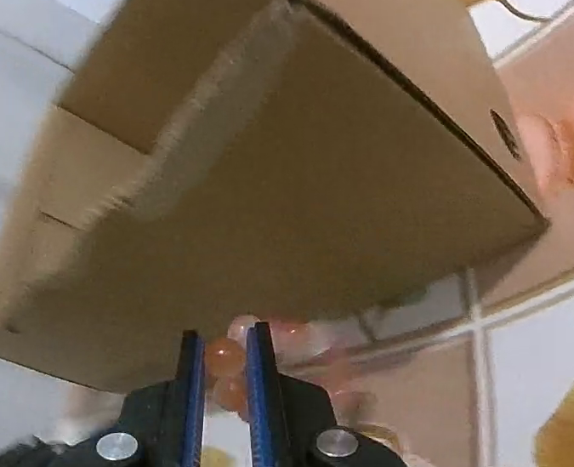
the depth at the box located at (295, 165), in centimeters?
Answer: 12.0
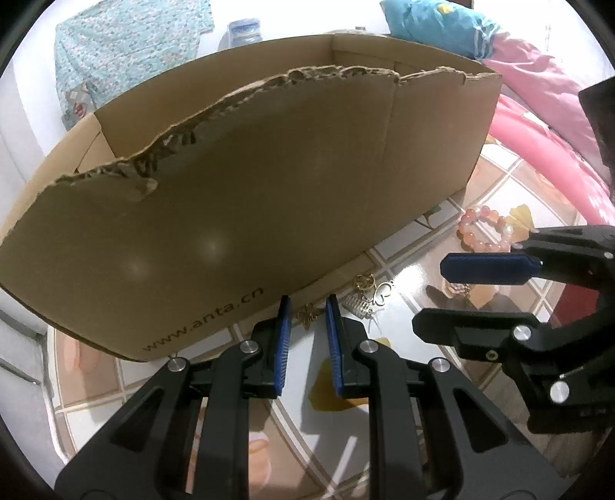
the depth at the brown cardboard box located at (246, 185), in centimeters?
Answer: 6.5
